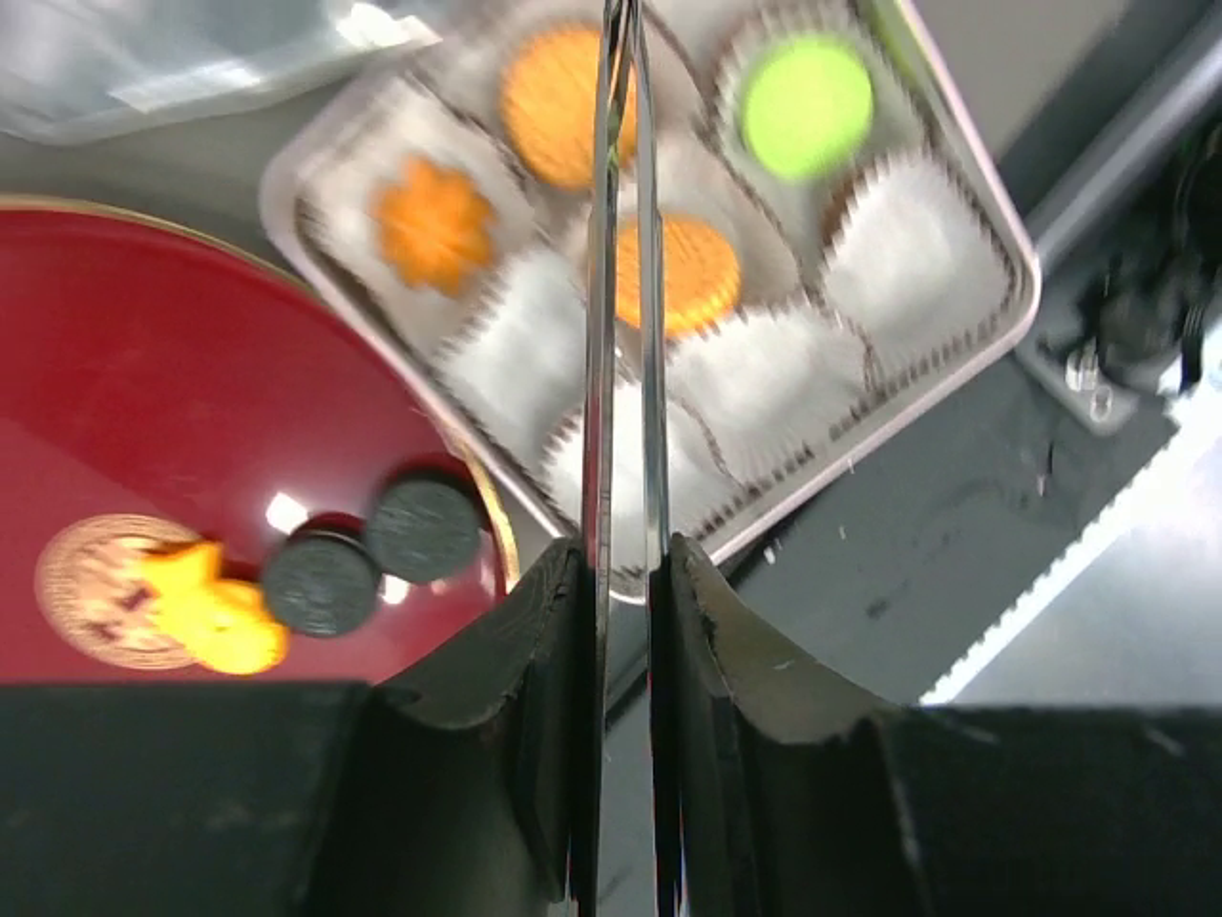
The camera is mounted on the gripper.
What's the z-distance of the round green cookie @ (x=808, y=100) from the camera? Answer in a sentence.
The round green cookie @ (x=808, y=100) is at a depth of 24.5 centimeters.
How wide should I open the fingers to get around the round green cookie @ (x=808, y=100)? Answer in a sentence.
Side to side, the width of the round green cookie @ (x=808, y=100) is about 4.5 centimeters.
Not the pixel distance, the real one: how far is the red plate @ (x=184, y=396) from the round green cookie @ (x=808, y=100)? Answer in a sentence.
The straight-line distance between the red plate @ (x=184, y=396) and the round green cookie @ (x=808, y=100) is 24.5 centimeters.
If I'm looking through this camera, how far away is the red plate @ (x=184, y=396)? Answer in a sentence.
The camera is separated from the red plate @ (x=184, y=396) by 27.4 centimeters.
